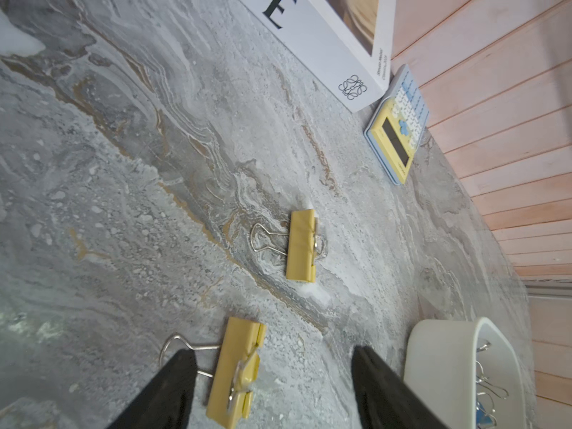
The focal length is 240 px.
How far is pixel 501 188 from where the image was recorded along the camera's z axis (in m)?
0.499

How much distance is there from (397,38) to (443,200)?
0.236 metres

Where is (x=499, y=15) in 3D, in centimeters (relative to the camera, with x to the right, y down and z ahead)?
(25.7, -22.5, 31.1)

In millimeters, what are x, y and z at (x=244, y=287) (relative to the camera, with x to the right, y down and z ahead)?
(-28, 46, 158)

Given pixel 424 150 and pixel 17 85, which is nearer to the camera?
pixel 17 85

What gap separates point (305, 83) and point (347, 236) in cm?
14.1

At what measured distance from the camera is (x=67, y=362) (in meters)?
0.099

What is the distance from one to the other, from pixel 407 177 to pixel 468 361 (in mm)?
203

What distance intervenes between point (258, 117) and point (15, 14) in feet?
0.435

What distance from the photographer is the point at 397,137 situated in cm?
29.8

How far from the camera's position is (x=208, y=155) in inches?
6.16

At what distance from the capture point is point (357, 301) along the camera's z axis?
22.9cm

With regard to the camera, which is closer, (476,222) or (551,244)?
(476,222)

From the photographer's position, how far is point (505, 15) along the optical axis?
0.309m

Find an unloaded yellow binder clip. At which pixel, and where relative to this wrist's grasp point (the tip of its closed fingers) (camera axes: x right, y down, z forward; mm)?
(237, 371), offset (-22, 28, 35)

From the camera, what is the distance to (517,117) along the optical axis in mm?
392

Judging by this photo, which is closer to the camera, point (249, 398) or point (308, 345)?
point (249, 398)

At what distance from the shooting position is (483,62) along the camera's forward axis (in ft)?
1.150
